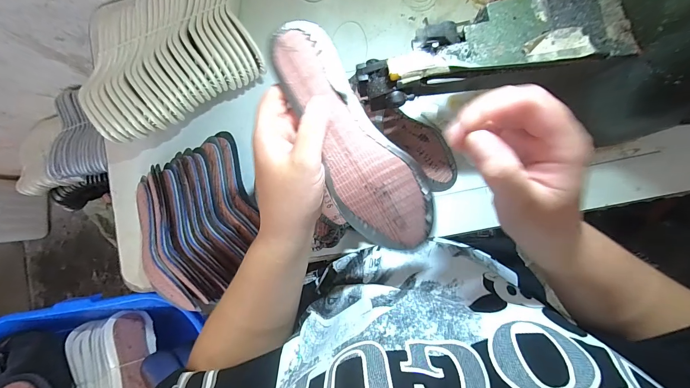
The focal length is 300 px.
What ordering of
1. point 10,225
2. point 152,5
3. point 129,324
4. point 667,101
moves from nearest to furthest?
point 667,101 → point 152,5 → point 129,324 → point 10,225

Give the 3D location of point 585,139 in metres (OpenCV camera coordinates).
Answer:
(0.145, -0.033, 0.180)

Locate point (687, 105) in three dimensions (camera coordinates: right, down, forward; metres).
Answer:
(0.357, -0.092, 0.311)

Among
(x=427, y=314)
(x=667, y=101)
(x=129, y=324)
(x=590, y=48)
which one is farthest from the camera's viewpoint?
(x=129, y=324)

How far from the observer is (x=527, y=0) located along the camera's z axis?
0.935ft

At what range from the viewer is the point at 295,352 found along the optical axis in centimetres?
26.8

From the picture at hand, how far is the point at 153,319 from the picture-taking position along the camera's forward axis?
615 mm

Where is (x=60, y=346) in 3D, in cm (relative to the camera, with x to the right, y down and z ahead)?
(-56.4, 30.3, 59.1)

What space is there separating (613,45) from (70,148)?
99.0cm

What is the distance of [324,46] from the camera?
24.3 cm

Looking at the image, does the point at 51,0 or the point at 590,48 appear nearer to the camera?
the point at 590,48

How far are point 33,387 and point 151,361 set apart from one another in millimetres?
169

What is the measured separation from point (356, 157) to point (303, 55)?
0.308ft

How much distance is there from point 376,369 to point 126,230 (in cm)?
52.0

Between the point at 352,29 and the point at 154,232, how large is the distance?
450 millimetres

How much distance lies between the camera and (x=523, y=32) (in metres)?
0.282

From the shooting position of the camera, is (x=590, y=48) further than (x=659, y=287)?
Yes

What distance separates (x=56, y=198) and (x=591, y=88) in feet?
4.115

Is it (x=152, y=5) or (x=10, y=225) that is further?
(x=10, y=225)

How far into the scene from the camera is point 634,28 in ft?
0.878

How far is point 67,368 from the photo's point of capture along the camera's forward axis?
583mm

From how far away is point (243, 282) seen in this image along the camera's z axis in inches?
11.08

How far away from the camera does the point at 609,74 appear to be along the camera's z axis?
0.307m
